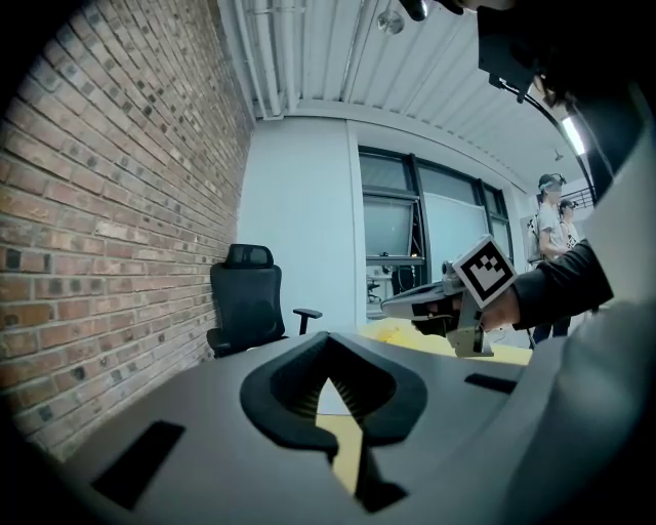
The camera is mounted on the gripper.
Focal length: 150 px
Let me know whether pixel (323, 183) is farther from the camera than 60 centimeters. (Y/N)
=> Y
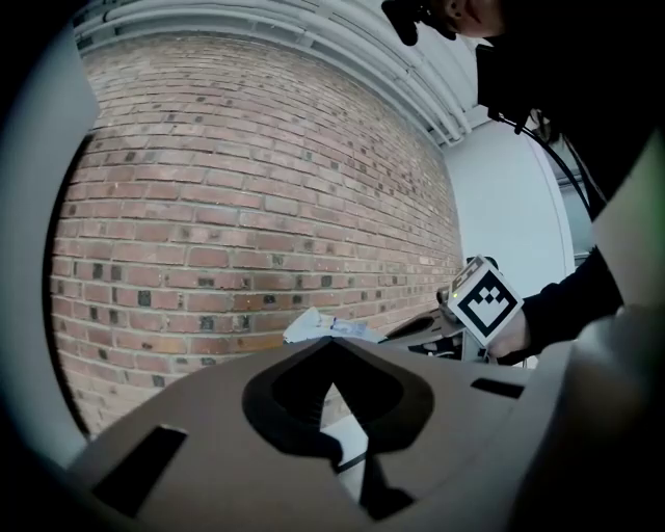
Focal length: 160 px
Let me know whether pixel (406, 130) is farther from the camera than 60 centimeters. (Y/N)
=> Y
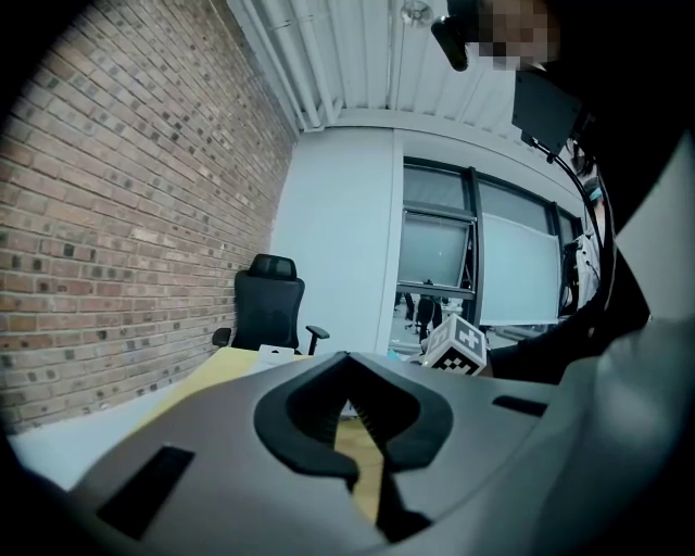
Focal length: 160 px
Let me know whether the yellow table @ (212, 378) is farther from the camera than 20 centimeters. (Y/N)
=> Y
